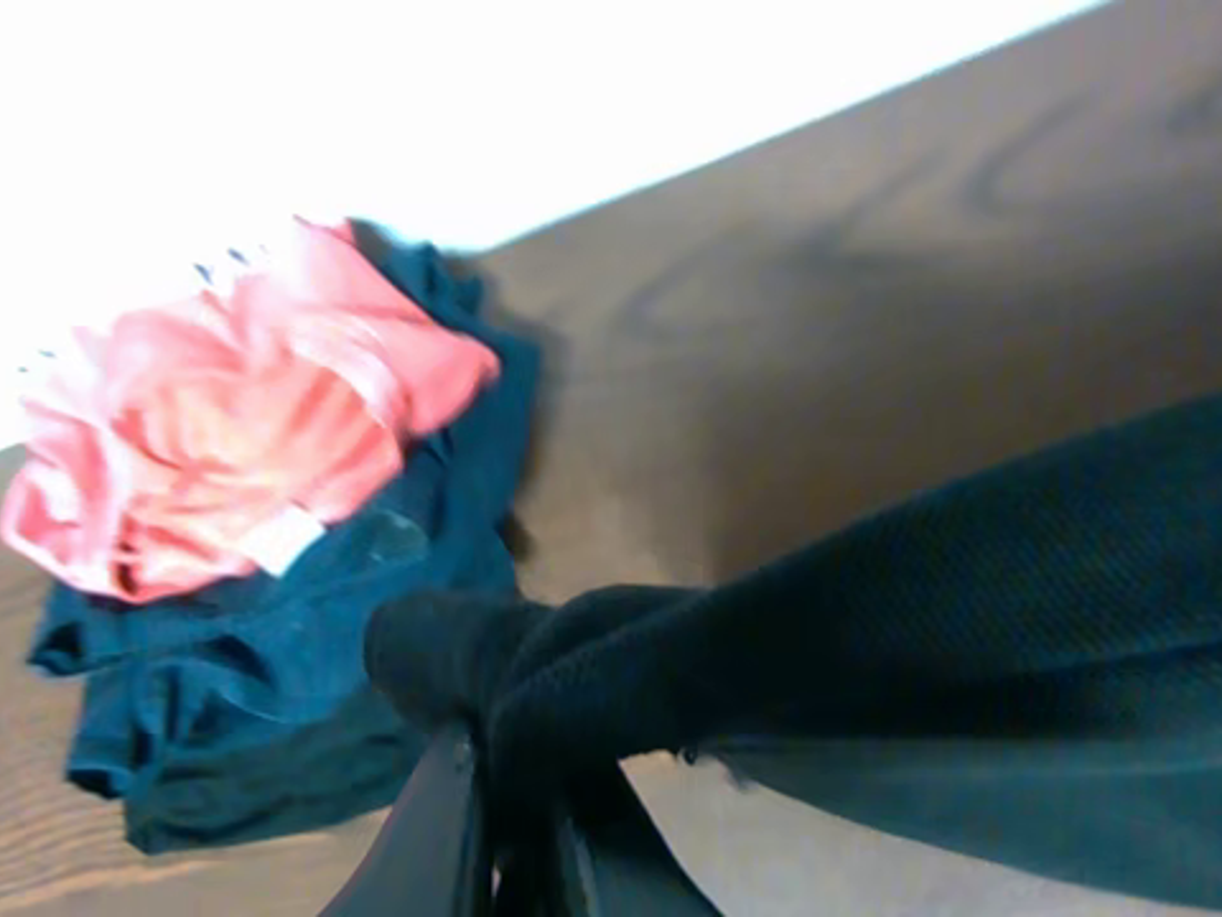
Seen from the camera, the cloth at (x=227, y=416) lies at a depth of 41.3 centimeters.
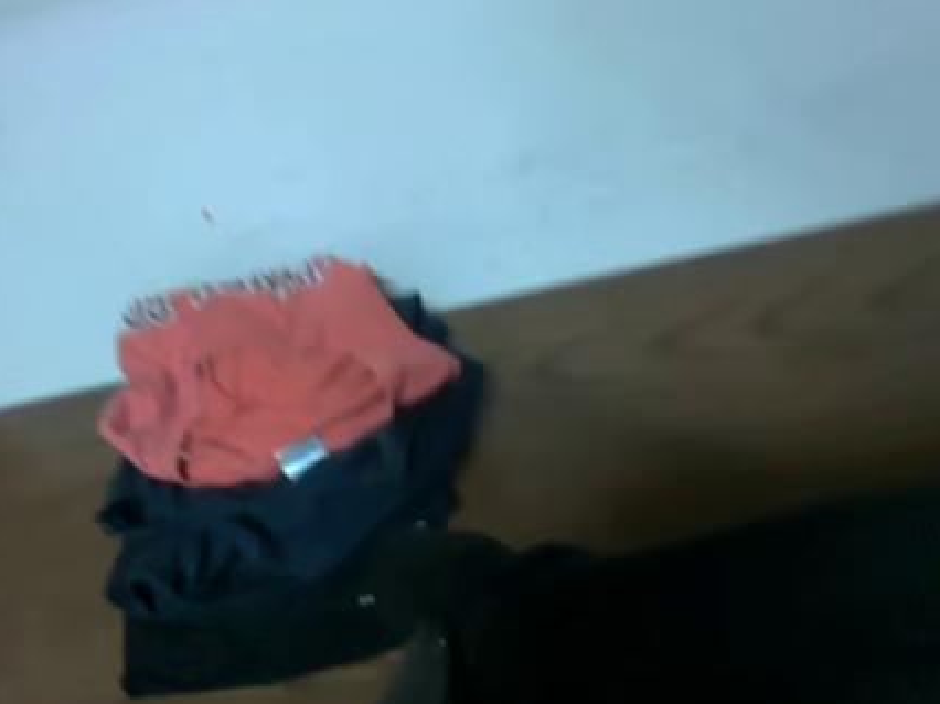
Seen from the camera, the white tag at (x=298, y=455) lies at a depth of 50.5 centimeters.
